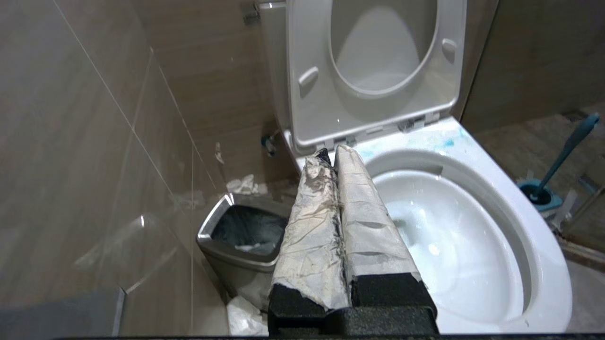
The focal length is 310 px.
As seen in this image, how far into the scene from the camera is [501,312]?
50.4 centimetres

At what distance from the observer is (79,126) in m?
0.413

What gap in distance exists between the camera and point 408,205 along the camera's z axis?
73.2cm

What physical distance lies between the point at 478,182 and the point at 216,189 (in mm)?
939

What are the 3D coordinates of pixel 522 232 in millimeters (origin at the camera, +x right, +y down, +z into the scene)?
(377, 101, 525)

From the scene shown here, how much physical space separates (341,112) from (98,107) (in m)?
0.442

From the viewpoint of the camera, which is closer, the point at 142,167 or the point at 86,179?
the point at 86,179

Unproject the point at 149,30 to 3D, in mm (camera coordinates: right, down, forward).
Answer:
(-416, -386, 819)

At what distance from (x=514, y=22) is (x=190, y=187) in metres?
1.042

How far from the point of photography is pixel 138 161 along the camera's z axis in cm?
57.5

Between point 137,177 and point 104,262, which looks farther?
point 137,177

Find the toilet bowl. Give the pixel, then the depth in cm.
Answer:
(529,222), 52.3 cm

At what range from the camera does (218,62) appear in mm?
910

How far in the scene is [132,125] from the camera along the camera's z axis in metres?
0.595

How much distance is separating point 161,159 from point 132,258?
0.313m

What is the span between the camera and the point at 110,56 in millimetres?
575

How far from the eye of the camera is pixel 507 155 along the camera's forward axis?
983 mm

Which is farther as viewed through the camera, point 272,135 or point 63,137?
point 272,135
